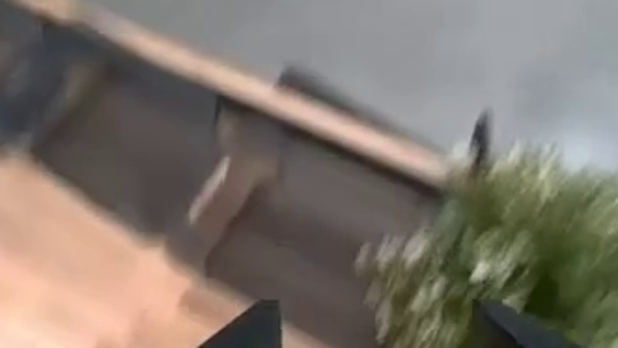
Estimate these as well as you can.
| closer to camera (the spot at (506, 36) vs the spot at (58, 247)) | The spot at (58, 247). |
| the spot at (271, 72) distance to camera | 172.3cm. |
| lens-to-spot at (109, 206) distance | 57.5cm. |
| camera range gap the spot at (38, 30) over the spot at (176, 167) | 9.7cm. |
